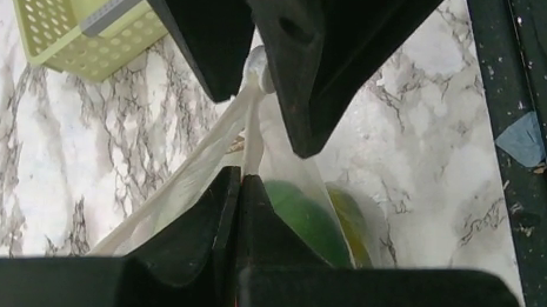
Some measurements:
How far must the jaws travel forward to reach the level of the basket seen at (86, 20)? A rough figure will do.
25 centimetres
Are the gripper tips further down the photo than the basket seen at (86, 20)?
yes
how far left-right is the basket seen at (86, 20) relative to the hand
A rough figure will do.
14 centimetres to the left
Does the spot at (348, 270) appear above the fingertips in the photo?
no
